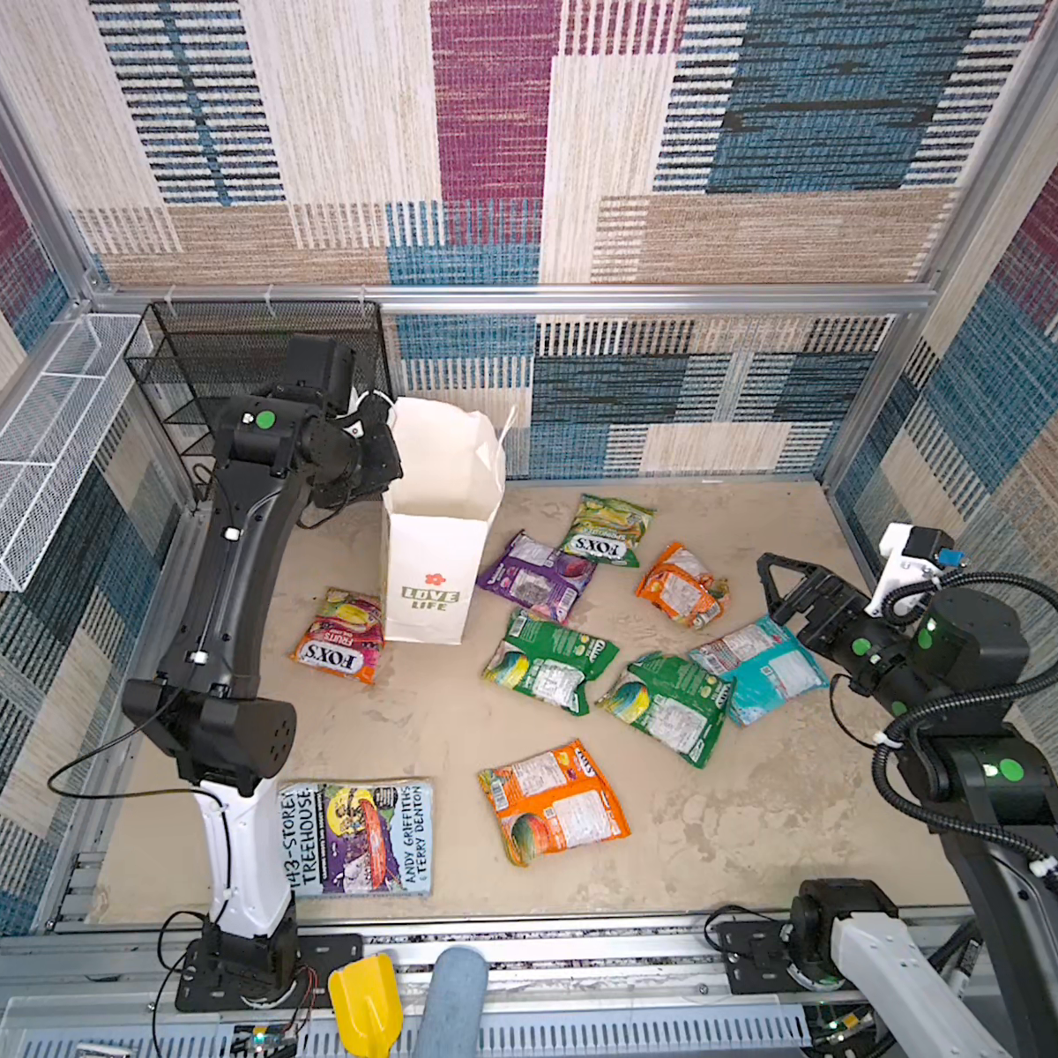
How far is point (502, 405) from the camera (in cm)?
115.7
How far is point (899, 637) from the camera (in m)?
0.582
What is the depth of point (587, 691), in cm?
96.6
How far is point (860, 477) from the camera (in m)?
1.203
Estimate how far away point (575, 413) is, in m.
1.179
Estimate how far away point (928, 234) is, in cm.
94.2
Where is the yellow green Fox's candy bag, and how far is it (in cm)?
(603, 529), 112.7 cm
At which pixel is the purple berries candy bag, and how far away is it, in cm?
(542, 577), 107.2 cm
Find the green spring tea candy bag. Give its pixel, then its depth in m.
(543, 659), 0.970 m
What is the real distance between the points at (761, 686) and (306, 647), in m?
0.657
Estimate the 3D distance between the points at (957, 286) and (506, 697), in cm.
86.6
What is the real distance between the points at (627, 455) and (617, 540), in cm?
22.7
